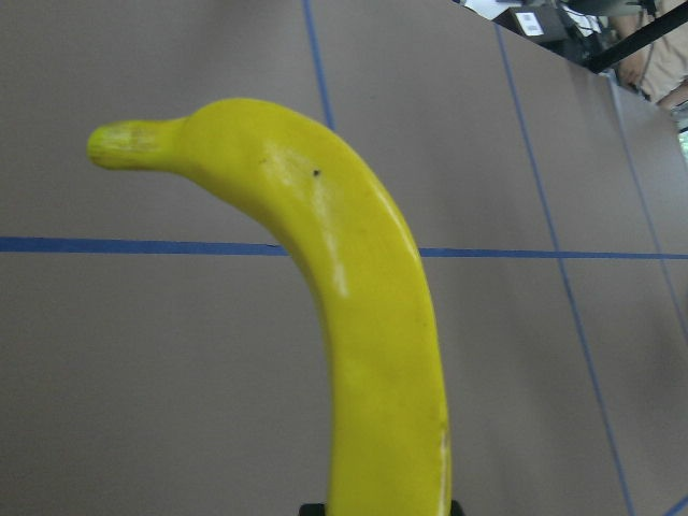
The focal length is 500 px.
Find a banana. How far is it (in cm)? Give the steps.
Location: (269, 160)
Edges: (196, 111), (450, 492)
Apparent size = sqrt((450 - 196)^2 + (492 - 111)^2) = 458 px
Physical size: about 14.3 cm
Distance from the camera = focal length * physical size / apparent size = 500 * 14.3 / 458 = 15.6 cm
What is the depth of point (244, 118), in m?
0.16
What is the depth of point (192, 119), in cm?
16.5
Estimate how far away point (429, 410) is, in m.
0.14
